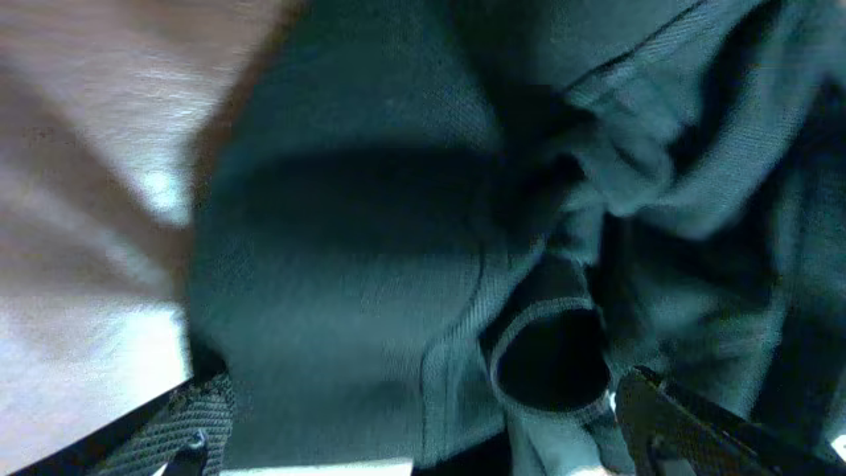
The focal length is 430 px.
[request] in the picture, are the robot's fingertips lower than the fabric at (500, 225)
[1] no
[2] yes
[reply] [2]
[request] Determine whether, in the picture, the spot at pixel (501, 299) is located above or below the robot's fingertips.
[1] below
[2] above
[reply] [2]
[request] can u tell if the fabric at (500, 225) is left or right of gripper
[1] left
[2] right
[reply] [2]
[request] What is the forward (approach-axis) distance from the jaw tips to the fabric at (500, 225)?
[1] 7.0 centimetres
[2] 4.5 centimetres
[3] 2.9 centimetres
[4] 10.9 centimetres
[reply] [3]
